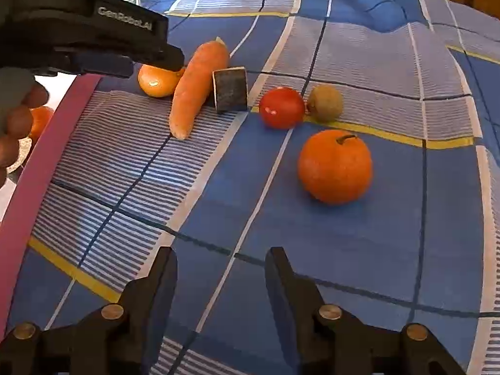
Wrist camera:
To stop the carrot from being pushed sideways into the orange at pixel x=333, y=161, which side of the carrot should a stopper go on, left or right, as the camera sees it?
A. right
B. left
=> A
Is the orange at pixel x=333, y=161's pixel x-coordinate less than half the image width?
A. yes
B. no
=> B
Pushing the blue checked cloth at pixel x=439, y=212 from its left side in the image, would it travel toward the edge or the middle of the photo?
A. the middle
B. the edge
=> B
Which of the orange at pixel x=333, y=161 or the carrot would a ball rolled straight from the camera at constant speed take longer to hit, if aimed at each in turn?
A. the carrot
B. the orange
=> A
